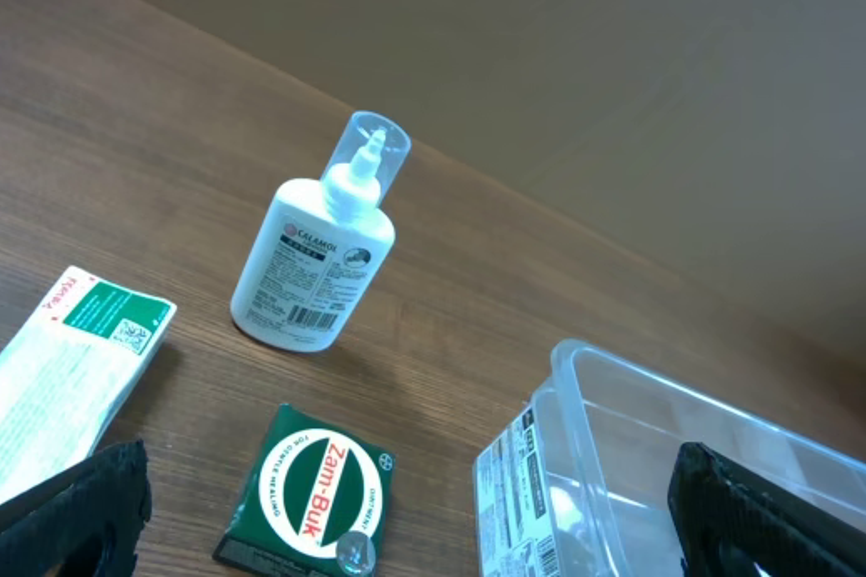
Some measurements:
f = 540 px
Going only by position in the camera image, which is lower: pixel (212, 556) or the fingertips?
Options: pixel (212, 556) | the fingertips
pixel (212, 556)
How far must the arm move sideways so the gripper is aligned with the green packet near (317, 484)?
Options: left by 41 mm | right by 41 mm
left by 41 mm
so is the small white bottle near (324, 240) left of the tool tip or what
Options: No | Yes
Yes
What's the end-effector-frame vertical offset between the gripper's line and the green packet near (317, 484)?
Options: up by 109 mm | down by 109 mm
down by 109 mm
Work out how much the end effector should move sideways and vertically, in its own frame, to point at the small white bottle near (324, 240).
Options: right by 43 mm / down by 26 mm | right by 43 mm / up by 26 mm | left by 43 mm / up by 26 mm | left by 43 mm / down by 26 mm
left by 43 mm / down by 26 mm
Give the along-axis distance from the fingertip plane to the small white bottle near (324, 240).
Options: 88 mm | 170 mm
170 mm
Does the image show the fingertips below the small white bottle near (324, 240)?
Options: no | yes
yes
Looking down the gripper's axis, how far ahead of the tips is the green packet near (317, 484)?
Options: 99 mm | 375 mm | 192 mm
99 mm
